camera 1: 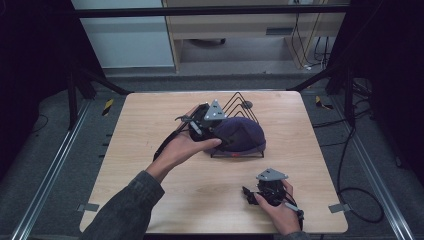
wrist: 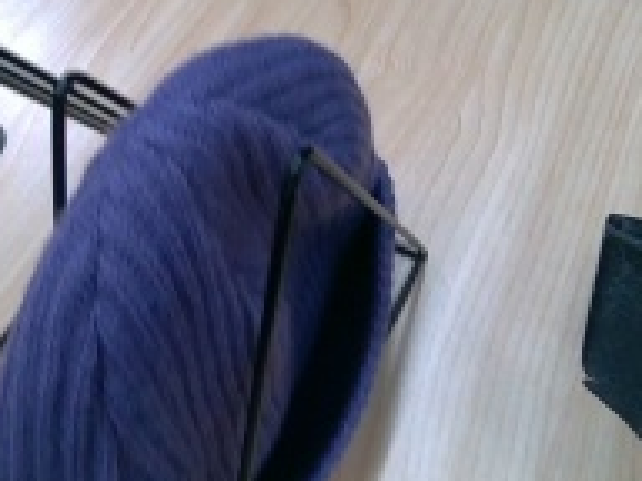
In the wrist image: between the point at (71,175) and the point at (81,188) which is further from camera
The point at (71,175).

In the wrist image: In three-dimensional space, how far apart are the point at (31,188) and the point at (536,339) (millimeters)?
My estimate is 261 mm.

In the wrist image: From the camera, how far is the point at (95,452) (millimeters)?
I'd say 144 mm.

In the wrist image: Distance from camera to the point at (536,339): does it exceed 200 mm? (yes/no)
Yes

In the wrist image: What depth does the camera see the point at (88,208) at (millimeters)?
Its depth is about 143 mm.

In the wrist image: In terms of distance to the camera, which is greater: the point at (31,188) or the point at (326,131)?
The point at (31,188) is further.

